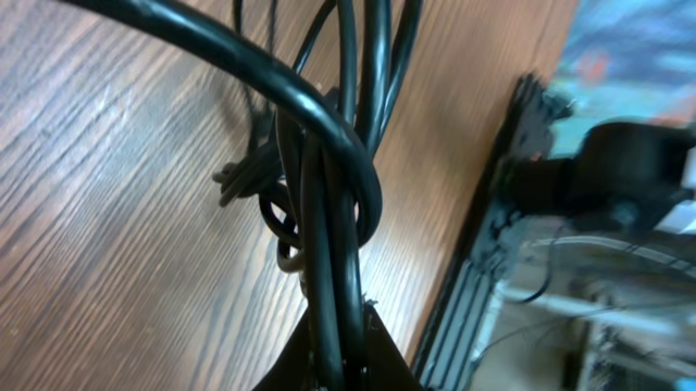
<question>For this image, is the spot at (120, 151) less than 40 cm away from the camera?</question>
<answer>Yes.</answer>
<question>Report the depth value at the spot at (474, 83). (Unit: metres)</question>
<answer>The spot at (474, 83) sits about 0.401 m away.</answer>
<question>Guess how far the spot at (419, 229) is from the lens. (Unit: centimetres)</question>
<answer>About 36.0 cm.</answer>
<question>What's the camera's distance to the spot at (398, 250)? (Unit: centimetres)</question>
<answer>About 34.7 cm from the camera.</answer>
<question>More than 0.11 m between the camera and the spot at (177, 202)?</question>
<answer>Yes.</answer>
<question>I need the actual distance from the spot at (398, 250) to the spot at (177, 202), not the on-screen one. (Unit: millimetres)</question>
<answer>That's roughly 201 mm.</answer>
